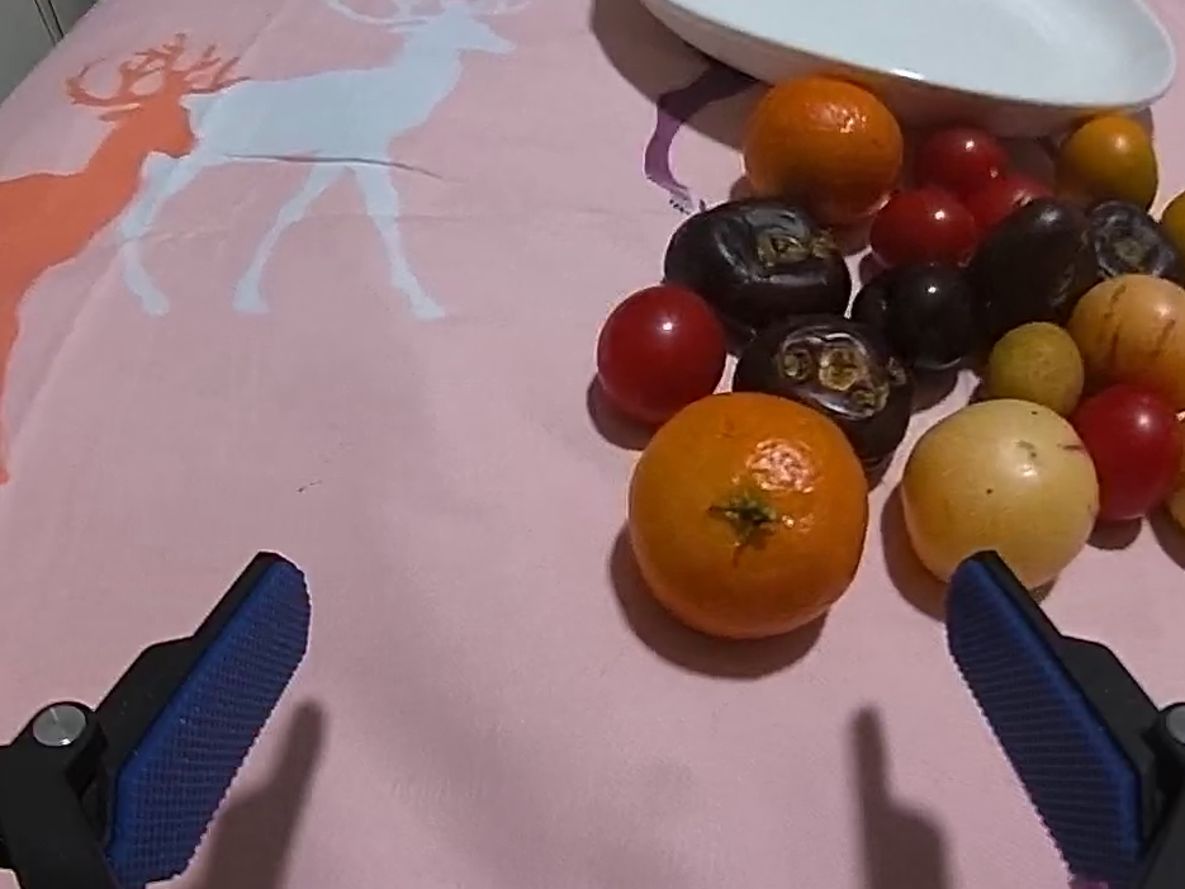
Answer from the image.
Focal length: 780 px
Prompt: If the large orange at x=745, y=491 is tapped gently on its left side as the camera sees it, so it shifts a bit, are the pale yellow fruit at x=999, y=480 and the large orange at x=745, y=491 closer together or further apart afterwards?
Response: closer together

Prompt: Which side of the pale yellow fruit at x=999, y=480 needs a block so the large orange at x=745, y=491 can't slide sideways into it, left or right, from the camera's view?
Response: left

